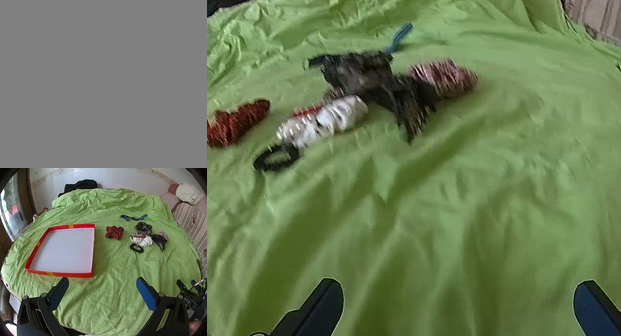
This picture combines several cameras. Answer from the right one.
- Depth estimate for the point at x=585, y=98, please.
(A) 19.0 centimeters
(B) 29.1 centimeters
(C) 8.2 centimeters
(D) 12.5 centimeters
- (B) 29.1 centimeters
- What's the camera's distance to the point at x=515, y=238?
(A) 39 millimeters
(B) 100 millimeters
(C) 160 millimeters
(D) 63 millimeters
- (C) 160 millimeters
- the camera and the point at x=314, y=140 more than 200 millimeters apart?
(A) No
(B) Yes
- (B) Yes
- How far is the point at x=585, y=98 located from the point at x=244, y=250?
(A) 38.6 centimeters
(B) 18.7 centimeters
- (A) 38.6 centimeters
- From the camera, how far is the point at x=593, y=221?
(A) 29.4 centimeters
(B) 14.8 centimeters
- (B) 14.8 centimeters
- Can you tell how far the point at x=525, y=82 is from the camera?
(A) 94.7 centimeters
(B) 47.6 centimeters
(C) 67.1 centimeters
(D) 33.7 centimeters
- (D) 33.7 centimeters
